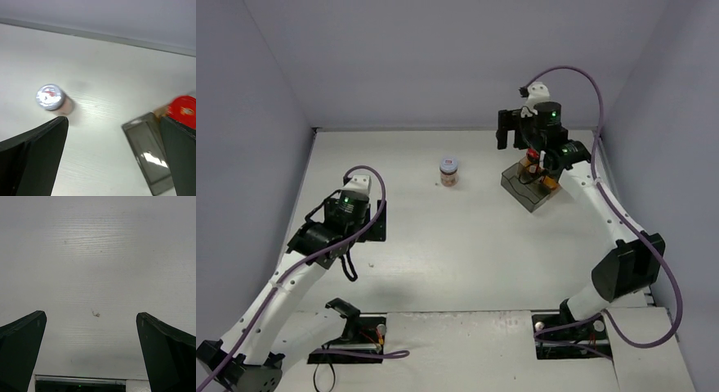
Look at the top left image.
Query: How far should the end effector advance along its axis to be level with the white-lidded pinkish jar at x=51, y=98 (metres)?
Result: ~0.155 metres
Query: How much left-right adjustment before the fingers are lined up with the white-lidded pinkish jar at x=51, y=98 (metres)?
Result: left 0.141 metres
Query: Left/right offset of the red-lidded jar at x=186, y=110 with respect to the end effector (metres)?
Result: right 0.134 metres
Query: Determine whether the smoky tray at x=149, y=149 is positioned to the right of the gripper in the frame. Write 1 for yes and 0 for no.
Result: 1
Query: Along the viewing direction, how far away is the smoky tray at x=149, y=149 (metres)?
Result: ~0.404 metres
